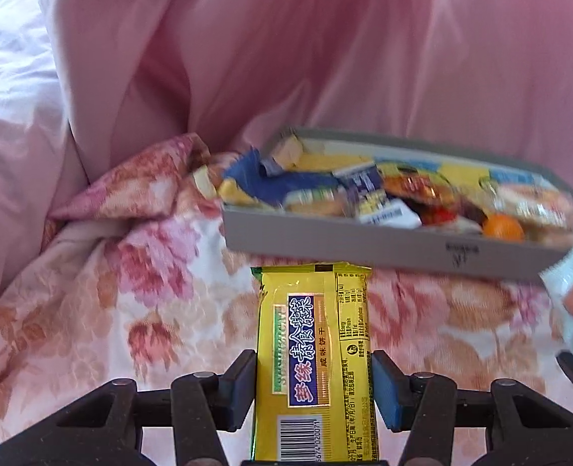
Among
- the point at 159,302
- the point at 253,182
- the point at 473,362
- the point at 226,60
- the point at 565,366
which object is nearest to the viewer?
the point at 565,366

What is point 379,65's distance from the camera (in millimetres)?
454

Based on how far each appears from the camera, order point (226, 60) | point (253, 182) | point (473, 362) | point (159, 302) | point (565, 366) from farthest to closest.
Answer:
point (226, 60) → point (253, 182) → point (159, 302) → point (473, 362) → point (565, 366)

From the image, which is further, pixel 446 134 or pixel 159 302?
pixel 446 134

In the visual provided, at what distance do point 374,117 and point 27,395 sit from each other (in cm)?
48.5

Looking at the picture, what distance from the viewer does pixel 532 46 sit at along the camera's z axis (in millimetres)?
350

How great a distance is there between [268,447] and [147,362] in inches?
6.59

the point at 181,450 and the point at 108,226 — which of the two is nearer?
the point at 181,450

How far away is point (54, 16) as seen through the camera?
247mm

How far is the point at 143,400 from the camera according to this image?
8.7 centimetres

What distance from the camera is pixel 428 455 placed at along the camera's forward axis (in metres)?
0.058

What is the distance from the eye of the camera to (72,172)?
1.025ft

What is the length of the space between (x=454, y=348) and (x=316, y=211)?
5.72 inches

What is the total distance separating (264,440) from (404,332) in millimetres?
169

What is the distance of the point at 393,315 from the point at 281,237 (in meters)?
0.098

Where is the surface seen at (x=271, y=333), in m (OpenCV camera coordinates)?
(-0.006, 0.039, 0.143)

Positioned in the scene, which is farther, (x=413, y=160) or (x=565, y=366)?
(x=413, y=160)

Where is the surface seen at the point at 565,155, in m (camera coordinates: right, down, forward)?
(0.376, -0.117, 0.400)

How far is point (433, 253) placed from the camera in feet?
0.775

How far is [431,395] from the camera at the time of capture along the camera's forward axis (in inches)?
3.24

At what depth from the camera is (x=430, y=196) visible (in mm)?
287

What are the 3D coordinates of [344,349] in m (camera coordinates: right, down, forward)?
(0.022, 0.044, 0.135)

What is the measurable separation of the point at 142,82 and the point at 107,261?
200 millimetres
